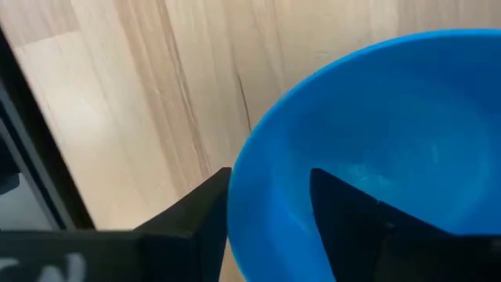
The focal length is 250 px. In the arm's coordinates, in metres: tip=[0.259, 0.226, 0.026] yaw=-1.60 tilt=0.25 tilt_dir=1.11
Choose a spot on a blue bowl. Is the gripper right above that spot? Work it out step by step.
Blue bowl: at (388, 121)
Spot straight below the gripper: (275, 185)
Gap right in the picture ≈ 0.043 m
Gap up in the picture ≈ 0.028 m
Picture right, in the arm's axes = (cos(yaw), sin(yaw)) = (cos(-1.60), sin(-1.60)) = (-0.029, -1.000)
Picture up, in the arm's axes = (-sin(yaw), cos(yaw)) = (1.000, -0.029)
Move = gap right · picture right + gap up · picture up = 0.043 · (-0.029, -1.000) + 0.028 · (1.000, -0.029) = (0.027, -0.044) m
Goal = tip + move = (0.259, 0.226) + (0.027, -0.044) = (0.286, 0.182) m
Distance to move = √(0.027² + (-0.044)²) = 0.052 m
Lined up (within 0.02 m)? 0.052 ≥ 0.02, so no
